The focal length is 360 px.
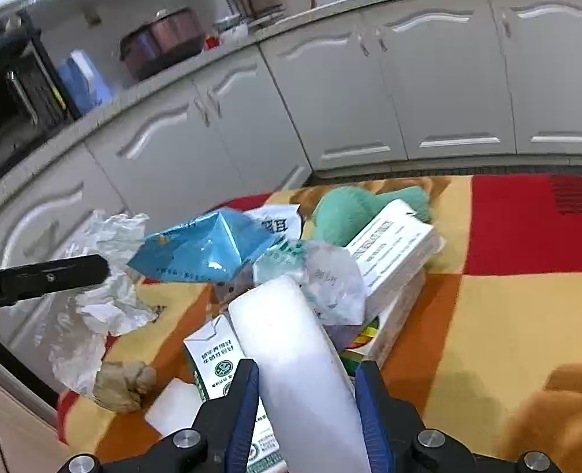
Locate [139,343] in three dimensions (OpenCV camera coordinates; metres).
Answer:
(-0.161, 0.109, 0.340)

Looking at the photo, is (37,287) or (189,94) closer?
(37,287)

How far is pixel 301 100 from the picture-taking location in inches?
56.95

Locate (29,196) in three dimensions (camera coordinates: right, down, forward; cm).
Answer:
(-57.0, -10.8, 62.4)

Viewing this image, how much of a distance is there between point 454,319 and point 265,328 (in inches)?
6.08

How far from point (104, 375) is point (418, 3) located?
4.319ft

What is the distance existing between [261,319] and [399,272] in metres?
0.123

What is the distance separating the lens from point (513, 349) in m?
0.179

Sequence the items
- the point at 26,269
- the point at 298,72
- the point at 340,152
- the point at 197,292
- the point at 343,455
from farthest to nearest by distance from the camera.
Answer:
the point at 340,152
the point at 298,72
the point at 197,292
the point at 26,269
the point at 343,455

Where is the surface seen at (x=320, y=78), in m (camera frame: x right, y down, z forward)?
(0.113, -0.643, 1.341)

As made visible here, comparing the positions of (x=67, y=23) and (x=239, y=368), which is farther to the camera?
(x=67, y=23)

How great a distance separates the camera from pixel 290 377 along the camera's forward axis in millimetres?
110

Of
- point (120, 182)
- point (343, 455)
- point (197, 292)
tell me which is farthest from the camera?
point (120, 182)

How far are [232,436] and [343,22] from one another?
1.378 metres

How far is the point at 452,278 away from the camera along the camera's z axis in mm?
247

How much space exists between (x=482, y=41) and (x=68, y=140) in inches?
50.10

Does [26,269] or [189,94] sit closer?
[26,269]

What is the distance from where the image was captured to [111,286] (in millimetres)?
207

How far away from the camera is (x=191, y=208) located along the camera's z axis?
3.400 feet

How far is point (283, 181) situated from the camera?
1464 mm

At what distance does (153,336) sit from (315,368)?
28.1 centimetres

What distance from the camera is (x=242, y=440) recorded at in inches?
3.17

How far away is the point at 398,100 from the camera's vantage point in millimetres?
1267
